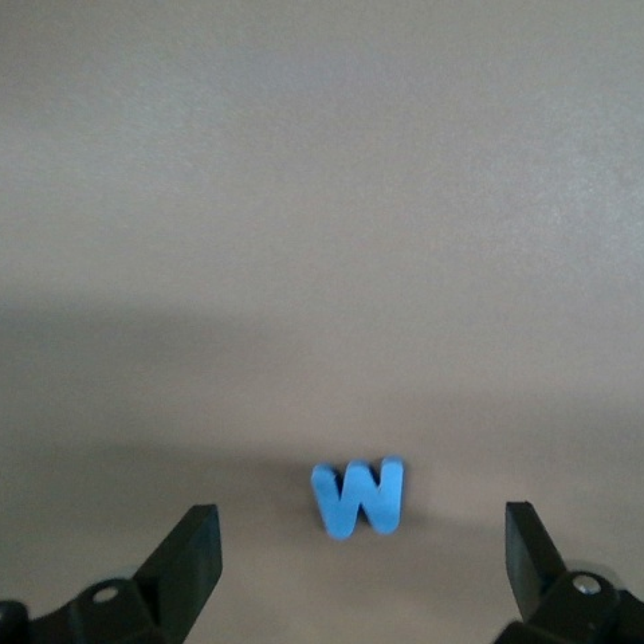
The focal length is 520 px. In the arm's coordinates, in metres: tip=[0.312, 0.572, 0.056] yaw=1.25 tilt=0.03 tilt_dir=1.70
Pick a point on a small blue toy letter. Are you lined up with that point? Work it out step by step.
Small blue toy letter: pixel (360, 490)
Where the gripper would land: (367, 447)
Offset right in the image: about -0.003 m
Offset up in the image: about -0.016 m
Image right, in the arm's axes = (cos(yaw), sin(yaw)) = (cos(1.25), sin(1.25)) = (0.315, 0.949)
Image up, in the arm's axes = (-sin(yaw), cos(yaw)) = (-0.949, 0.315)
Move = offset right * image right + offset up * image up = -0.003 * (0.315, 0.949) + (-0.016) * (-0.949, 0.315) = (0.014, -0.008) m
Target = tip + move = (0.312, 0.572) + (0.014, -0.008) = (0.326, 0.564) m
Length of the move = sqrt(0.014^2 + (-0.008)^2) = 0.016 m
Lined up (within 0.02 m)? 0.016 < 0.02, so yes
